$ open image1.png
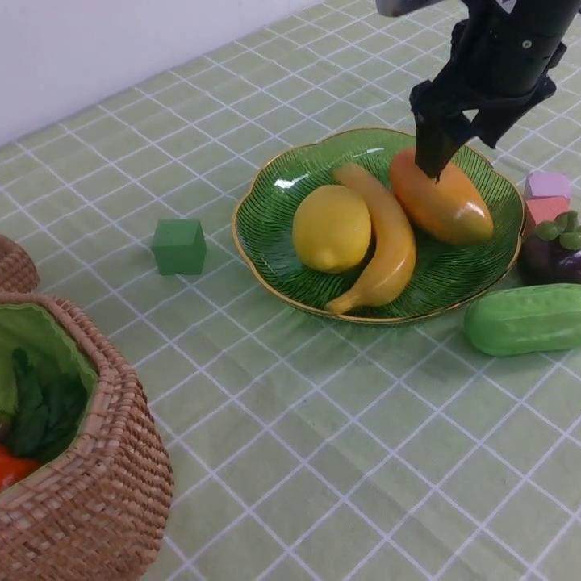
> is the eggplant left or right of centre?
right
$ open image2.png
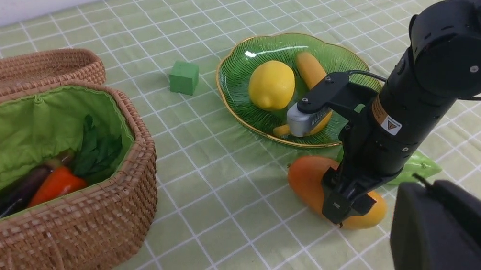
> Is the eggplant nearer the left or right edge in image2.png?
left
